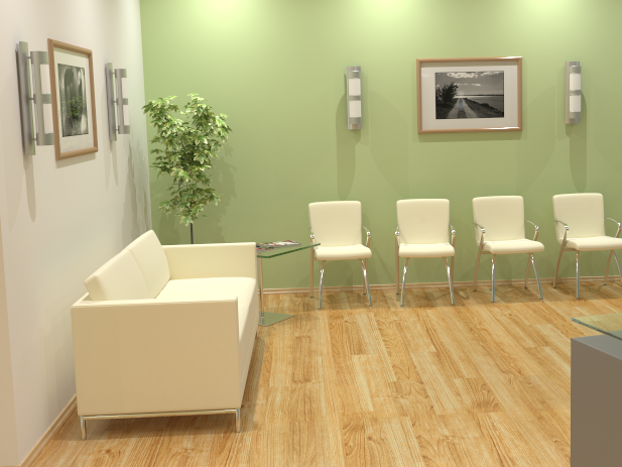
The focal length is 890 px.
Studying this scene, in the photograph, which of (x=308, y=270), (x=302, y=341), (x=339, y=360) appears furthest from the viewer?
(x=308, y=270)

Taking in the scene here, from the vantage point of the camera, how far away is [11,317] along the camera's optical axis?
4443mm

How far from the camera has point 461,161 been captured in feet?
27.6

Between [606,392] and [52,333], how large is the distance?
3.56 meters

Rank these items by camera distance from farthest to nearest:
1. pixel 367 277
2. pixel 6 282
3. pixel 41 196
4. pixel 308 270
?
pixel 308 270 → pixel 367 277 → pixel 41 196 → pixel 6 282

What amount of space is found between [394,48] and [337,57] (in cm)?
54

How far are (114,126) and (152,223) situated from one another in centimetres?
185

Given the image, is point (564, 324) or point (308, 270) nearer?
point (564, 324)

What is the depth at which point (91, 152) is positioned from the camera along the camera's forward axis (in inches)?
239

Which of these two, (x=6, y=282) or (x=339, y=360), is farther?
(x=339, y=360)

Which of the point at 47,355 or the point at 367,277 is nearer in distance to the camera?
the point at 47,355

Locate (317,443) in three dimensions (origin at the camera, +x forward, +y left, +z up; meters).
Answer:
(4.73, -0.03, -1.10)

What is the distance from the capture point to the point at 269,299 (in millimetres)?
8344

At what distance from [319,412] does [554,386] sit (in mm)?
1485

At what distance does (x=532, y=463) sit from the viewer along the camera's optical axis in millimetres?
4329

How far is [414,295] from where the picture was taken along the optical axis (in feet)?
27.2

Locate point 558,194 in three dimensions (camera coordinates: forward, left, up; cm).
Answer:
(846, -238, 38)

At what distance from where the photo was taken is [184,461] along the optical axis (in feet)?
15.0

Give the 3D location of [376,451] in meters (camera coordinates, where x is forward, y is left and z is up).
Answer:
(4.58, -0.34, -1.11)

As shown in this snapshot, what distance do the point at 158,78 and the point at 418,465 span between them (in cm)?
505

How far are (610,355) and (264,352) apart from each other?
437cm

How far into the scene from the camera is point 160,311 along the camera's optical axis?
15.8 ft

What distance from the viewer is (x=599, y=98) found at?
833 cm
